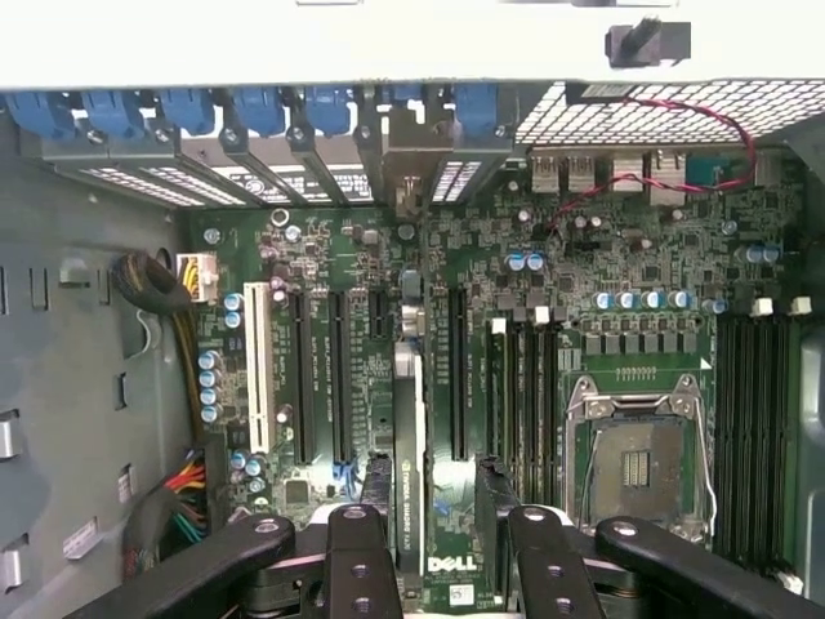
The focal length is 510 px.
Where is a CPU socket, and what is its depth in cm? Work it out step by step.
Position in the image: (640, 453)
Opposite edges: (565, 458), (708, 458)
Apparent span = 708 - 565 = 143 px
True span ≈ 7.7 cm
Depth = focal length * true span / apparent span = 510 * 7.7 / 143 = 27.5 cm
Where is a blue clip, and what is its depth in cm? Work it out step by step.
Position in the image: (258, 111)
Opposite edges: (238, 116), (282, 104)
Apparent span = sqrt((282 - 238)^2 + (116 - 104)^2) = 46 px
True span ≈ 1.2 cm
Depth = focal length * true span / apparent span = 510 * 1.2 / 46 = 13.3 cm
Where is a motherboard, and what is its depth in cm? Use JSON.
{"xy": [645, 258], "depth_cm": 26.7}
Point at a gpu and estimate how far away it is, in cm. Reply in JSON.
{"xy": [411, 437], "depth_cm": 19.7}
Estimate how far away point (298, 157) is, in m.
0.162
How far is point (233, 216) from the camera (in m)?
0.260
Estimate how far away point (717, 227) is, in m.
0.267
